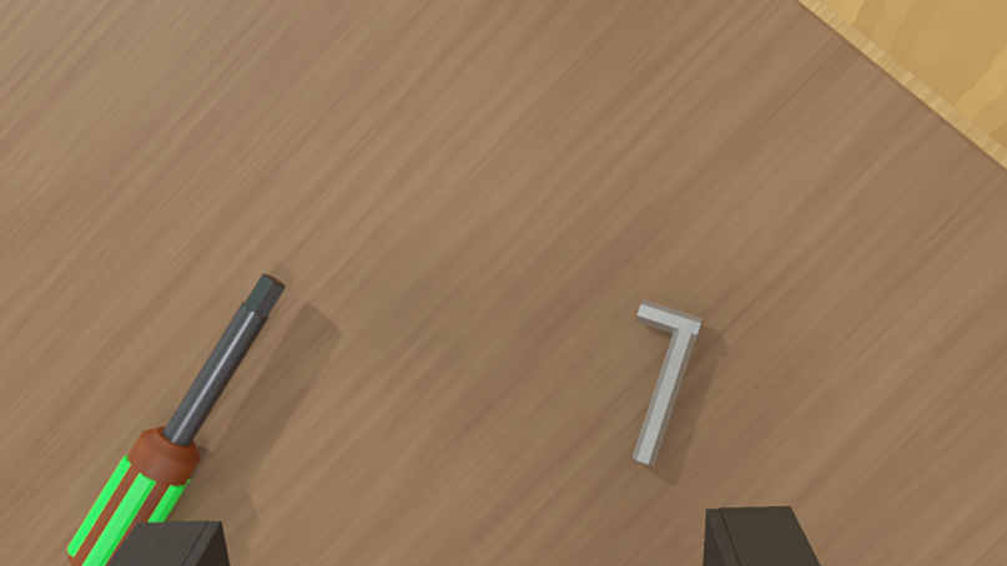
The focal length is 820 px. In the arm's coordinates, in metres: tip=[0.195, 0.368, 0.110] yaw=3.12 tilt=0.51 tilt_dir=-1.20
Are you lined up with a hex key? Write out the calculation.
Hex key: at (668, 374)
Where the gripper would land: (583, 474)
Offset right in the image ≈ 0.022 m
Offset up in the image ≈ 0.025 m
Image right, in the arm's axes = (cos(yaw), sin(yaw)) = (cos(3.12), sin(3.12)) = (-1.000, 0.022)
Image up, in the arm's axes = (-sin(yaw), cos(yaw)) = (-0.022, -1.000)
Move = offset right × image right + offset up × image up = 0.022 × (-1.000, 0.022) + 0.025 × (-0.022, -1.000) = (-0.023, -0.025) m
New position = tip + move = (0.195, 0.368) + (-0.023, -0.025) = (0.172, 0.343) m
Length of the move = √((-0.023)² + (-0.025)²) = 0.034 m
Lined up (within 0.02 m)? 0.034 ≥ 0.02, so no
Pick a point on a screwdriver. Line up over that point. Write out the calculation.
Screwdriver: at (167, 448)
Where the gripper would land: (583, 474)
Offset right in the image ≈ -0.113 m
Offset up in the image ≈ 0.009 m
Image right, in the arm's axes = (cos(yaw), sin(yaw)) = (cos(3.12), sin(3.12)) = (-1.000, 0.022)
Image up, in the arm's axes = (-sin(yaw), cos(yaw)) = (-0.022, -1.000)
Move = offset right × image right + offset up × image up = -0.113 × (-1.000, 0.022) + 0.009 × (-0.022, -1.000) = (0.113, -0.011) m
New position = tip + move = (0.195, 0.368) + (0.113, -0.011) = (0.308, 0.357) m
Length of the move = √(0.113² + (-0.011)²) = 0.114 m
Lined up before the move (within 0.02 m)? 0.114 ≥ 0.02, so no
